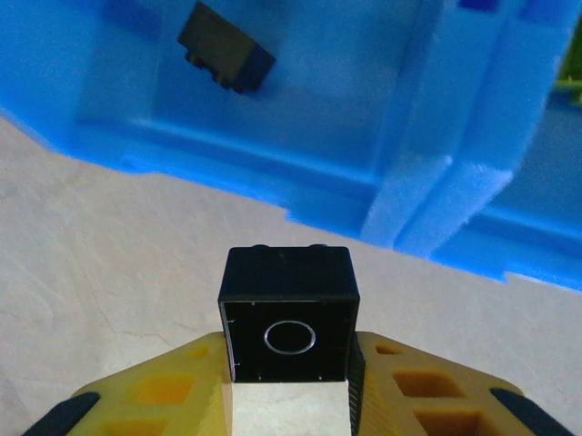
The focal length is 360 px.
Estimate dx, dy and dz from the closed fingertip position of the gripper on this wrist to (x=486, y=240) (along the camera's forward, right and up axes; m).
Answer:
(0.030, 0.068, 0.028)

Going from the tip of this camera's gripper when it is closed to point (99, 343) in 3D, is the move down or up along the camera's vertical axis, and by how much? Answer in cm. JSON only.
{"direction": "down", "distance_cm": 5.1}

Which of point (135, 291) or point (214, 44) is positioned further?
point (135, 291)

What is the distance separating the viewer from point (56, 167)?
0.733 feet

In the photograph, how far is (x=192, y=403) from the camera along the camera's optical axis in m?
0.060

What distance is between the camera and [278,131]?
184mm

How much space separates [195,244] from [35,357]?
163 millimetres

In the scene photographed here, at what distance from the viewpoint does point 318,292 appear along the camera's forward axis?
0.260 feet

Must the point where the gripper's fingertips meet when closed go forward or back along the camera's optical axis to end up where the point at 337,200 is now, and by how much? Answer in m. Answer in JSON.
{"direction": "forward", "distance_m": 0.039}

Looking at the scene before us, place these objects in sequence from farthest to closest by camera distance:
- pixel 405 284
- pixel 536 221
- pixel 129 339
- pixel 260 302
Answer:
1. pixel 129 339
2. pixel 405 284
3. pixel 536 221
4. pixel 260 302

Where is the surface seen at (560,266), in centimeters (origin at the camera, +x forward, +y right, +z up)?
(11.9, 9.2, -1.6)

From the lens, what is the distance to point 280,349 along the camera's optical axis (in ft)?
0.284

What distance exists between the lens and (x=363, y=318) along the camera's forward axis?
0.646 ft

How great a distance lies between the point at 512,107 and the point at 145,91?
0.177 m

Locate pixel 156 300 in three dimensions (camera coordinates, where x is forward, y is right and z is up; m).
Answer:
(0.226, -0.082, -0.051)

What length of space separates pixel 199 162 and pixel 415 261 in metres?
0.118

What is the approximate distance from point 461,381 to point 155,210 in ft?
0.618

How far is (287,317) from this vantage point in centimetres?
8.1

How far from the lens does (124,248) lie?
22.4cm

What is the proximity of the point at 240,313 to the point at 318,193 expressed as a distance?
0.065 meters

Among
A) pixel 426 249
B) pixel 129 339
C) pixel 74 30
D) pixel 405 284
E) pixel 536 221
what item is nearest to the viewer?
pixel 426 249

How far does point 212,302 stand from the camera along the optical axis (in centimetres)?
21.7

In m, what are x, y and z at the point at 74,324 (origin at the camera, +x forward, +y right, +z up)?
(0.245, -0.147, -0.073)

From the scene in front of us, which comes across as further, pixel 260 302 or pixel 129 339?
pixel 129 339

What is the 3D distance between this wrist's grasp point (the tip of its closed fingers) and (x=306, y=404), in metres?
0.146

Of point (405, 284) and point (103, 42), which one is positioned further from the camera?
point (405, 284)

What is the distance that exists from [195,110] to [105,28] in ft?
0.177
